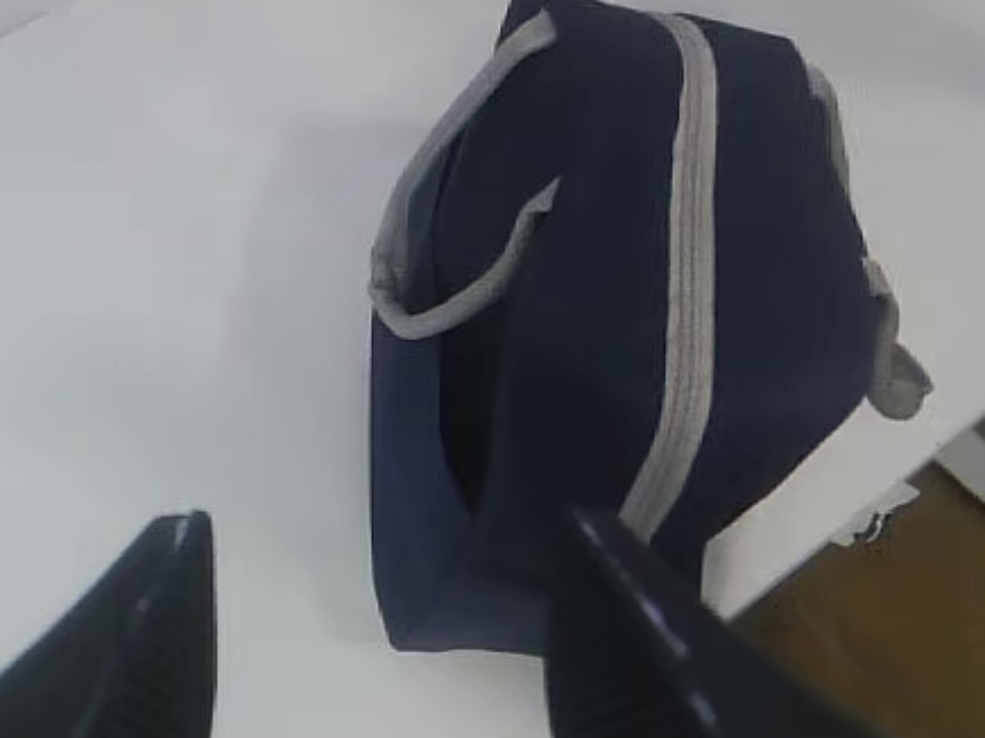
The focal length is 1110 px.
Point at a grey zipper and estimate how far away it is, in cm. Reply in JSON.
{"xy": [660, 483], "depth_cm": 35.5}
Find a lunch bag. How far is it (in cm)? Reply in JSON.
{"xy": [635, 302], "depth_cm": 35.2}
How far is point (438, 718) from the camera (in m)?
0.477
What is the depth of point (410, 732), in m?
0.475
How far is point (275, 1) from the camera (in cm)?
72.7
